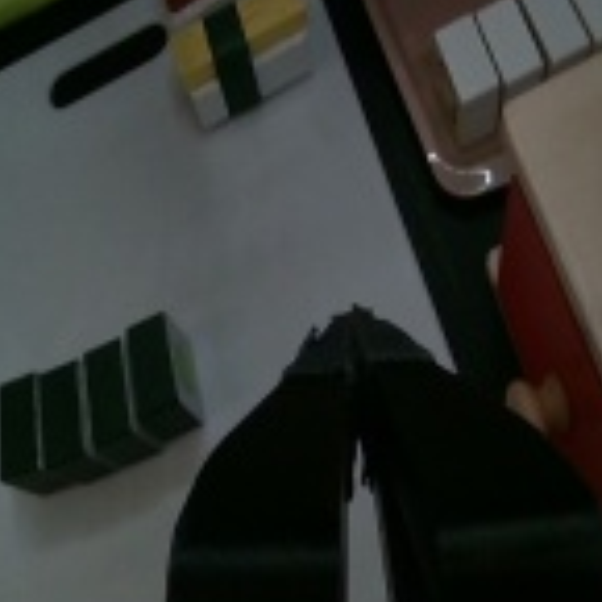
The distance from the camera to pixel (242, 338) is 0.355 meters.
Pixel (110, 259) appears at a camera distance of 0.387 meters.
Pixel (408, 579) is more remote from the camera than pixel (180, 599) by 0.039 meters.
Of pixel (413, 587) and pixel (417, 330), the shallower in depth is pixel (413, 587).
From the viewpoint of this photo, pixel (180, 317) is 0.366 meters away.
